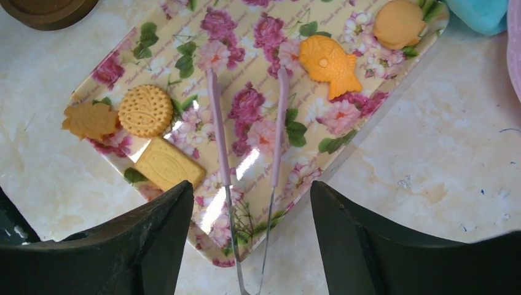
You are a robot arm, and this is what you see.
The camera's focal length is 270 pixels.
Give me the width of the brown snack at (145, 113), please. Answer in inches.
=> 1.9 in.
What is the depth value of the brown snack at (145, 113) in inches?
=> 9.1 in.
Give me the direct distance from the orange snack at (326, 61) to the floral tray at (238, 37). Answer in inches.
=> 3.4 in.
